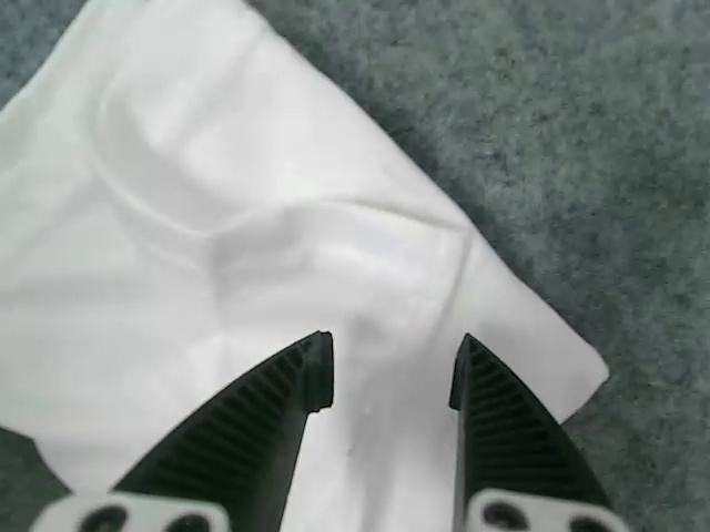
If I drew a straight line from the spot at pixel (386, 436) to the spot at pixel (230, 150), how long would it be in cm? 10.3 cm
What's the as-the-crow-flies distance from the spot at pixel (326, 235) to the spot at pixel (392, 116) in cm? roughly 4.2 cm
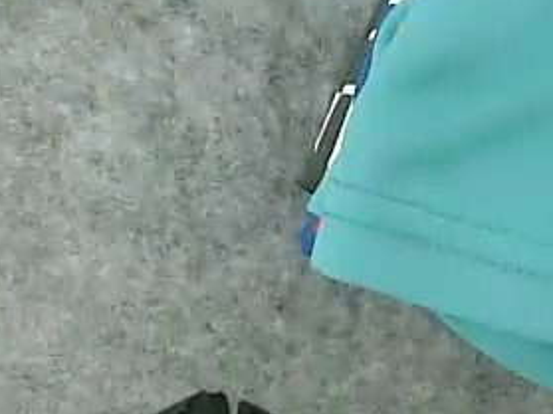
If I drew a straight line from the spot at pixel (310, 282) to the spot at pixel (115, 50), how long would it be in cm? 7.8 cm
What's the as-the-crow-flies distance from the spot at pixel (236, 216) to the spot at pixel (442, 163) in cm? roughly 7.6 cm
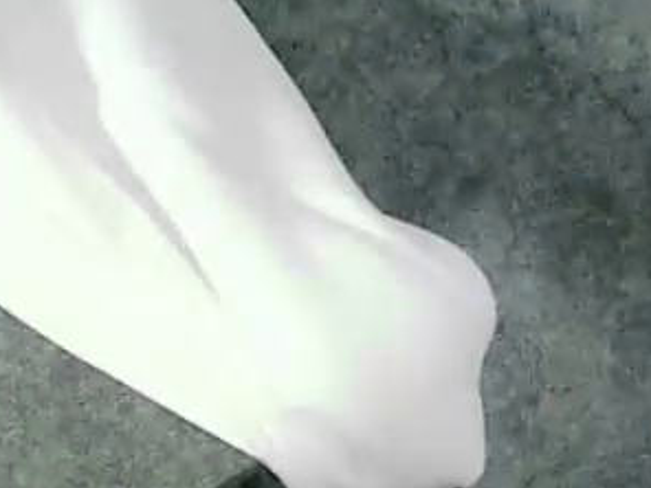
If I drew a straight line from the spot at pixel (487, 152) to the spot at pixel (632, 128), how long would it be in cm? 3.0 cm
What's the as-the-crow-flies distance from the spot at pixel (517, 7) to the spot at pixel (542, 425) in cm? roughly 9.1 cm
